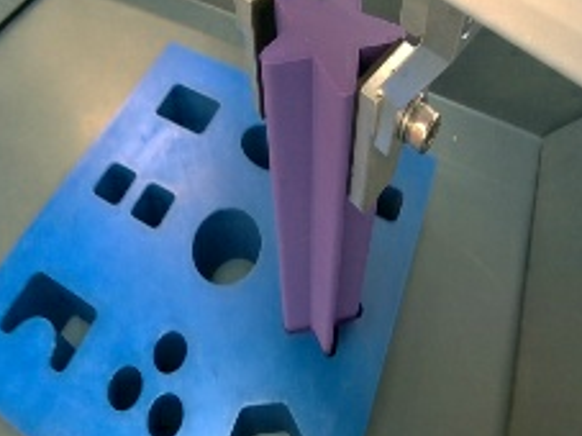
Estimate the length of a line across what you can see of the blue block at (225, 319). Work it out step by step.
True size ≈ 22.4 cm
Edges: (30, 228), (374, 389)
Size in the image = √((374 − 30)² + (389 − 228)²) = 380 px
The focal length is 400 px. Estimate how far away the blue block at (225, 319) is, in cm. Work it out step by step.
Depth = focal length × true size ÷ size in the image = 400 × 22.4 ÷ 380 = 23.6 cm
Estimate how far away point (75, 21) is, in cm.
42.7
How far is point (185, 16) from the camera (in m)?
0.431
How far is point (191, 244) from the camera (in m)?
0.249
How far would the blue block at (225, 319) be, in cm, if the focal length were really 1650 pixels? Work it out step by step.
Depth = focal length × true size ÷ size in the image = 1650 × 22.4 ÷ 380 = 97.3 cm
